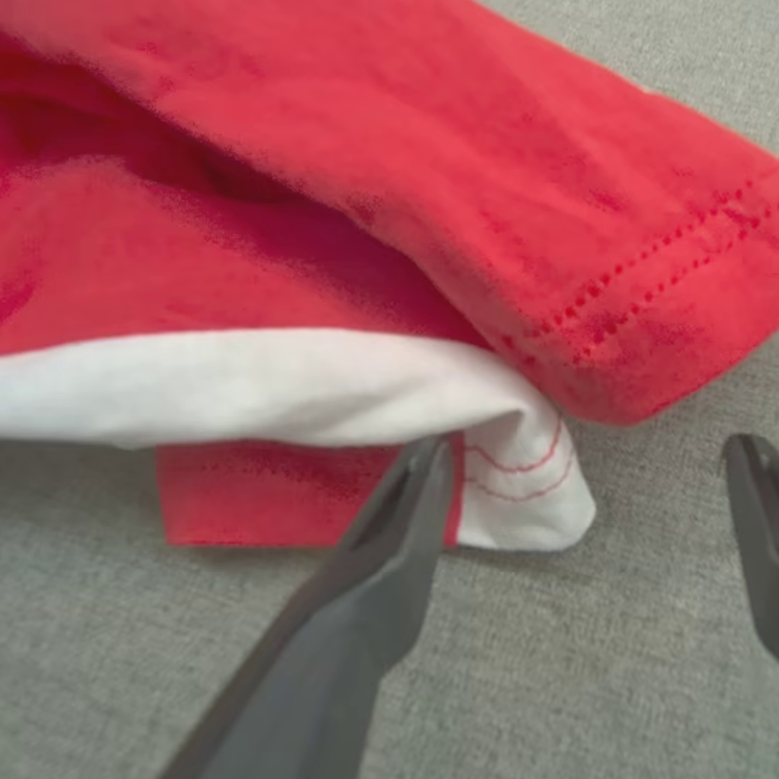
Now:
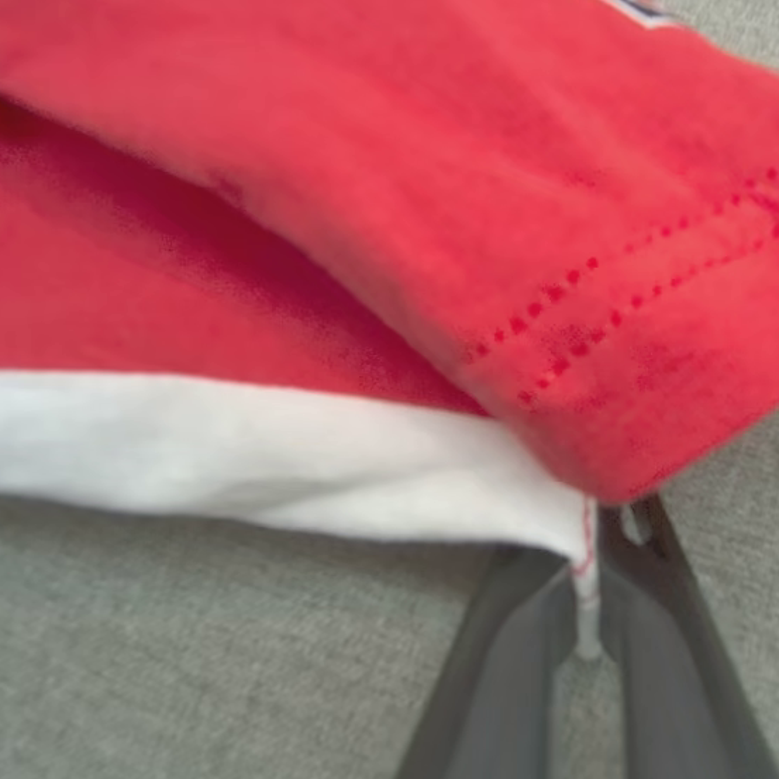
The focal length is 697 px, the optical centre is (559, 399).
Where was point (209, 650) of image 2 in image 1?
[117, 680]
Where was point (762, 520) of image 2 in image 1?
[591, 562]
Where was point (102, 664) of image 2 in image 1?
[21, 695]
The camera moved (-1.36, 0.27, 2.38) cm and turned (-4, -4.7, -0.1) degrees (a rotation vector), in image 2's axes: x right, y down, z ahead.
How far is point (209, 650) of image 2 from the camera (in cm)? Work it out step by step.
Same point in image 1: (117, 680)
Lens distortion: small
With the camera's turn undone = (117, 680) rotated by (4, 4.7, 0.1) degrees = (202, 613)
Parallax in y = 613 − 650 = -37 px
Pixels from centre = 613 − 399 = 214 px
Depth = (focal length × move down − pixels from centre × move ahead) / parallax = (697 × 0.27 − 214 × 2.38) / (-37) = (188.19 − 509.32) / (-37) = -321.13 / (-37) = 8.7 cm
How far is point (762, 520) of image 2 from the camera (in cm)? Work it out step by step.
Same point in image 1: (591, 562)
Lens distortion: small
With the camera's turn undone = (591, 562) rotated by (4, 4.7, 0.1) degrees = (648, 512)
Parallax in x = 648 − 762 = -114 px
Pixels from centre = 648 − 559 = 89 px
Depth = (focal length × move right − pixels from centre × move ahead) / parallax = (697 × (-1.36) − 89 × 2.38) / (-114) = (-947.92 − 211.82) / (-114) = -1159.74 / (-114) = 10.2 cm
